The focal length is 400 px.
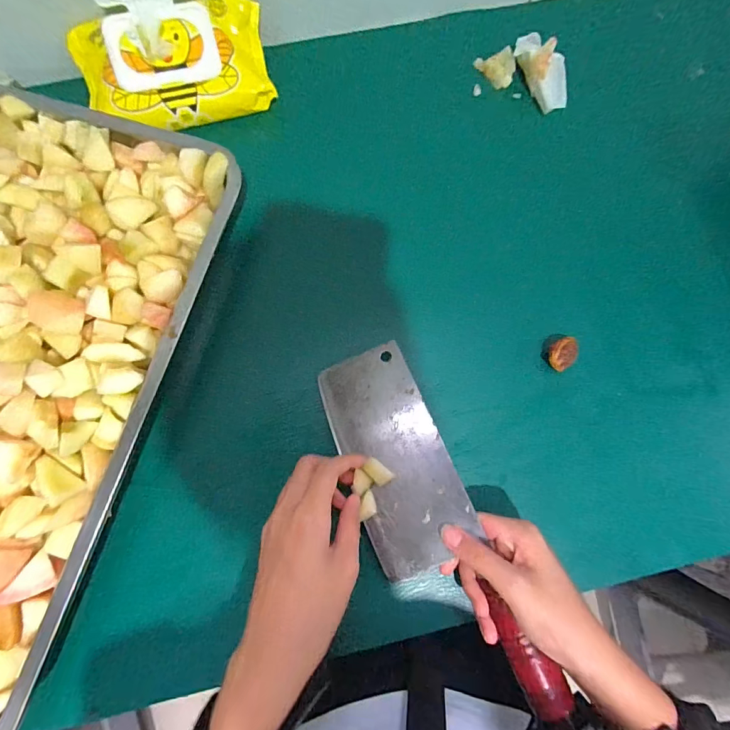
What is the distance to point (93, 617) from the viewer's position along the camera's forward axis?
0.324 m

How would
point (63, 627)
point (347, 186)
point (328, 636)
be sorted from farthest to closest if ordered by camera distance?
1. point (347, 186)
2. point (63, 627)
3. point (328, 636)

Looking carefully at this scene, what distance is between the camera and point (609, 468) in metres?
0.355

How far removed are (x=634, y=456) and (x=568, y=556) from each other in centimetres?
10.9

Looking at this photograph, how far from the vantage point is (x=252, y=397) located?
16.65 inches

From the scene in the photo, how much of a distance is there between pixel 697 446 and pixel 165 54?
23.72 inches

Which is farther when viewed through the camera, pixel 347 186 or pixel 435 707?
pixel 347 186

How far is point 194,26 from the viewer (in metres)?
0.370

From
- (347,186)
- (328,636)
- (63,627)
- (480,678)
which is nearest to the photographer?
(328,636)

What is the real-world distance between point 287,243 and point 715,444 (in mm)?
453

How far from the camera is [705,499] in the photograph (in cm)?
34.0

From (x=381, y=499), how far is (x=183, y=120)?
0.408m

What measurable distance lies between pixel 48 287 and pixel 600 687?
18.75 inches

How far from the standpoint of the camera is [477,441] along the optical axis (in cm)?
36.1

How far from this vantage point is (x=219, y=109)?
398 mm

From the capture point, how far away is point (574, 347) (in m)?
0.351

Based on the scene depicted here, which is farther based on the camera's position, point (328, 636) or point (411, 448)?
point (411, 448)

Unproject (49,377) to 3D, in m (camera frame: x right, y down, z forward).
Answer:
(-0.235, 0.010, 0.297)

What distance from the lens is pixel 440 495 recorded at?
1.023 feet

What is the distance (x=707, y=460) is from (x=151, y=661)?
0.509 meters

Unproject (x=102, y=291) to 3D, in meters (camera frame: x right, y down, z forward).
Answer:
(-0.208, -0.059, 0.317)

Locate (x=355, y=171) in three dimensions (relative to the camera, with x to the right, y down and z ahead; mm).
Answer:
(-11, -220, 453)

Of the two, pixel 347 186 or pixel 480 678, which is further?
pixel 347 186
